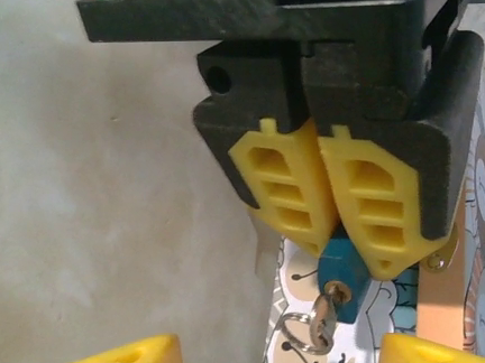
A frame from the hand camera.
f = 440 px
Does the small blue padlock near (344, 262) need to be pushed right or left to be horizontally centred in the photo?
Left

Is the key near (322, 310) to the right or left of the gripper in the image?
Right

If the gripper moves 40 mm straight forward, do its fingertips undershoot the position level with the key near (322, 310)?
No

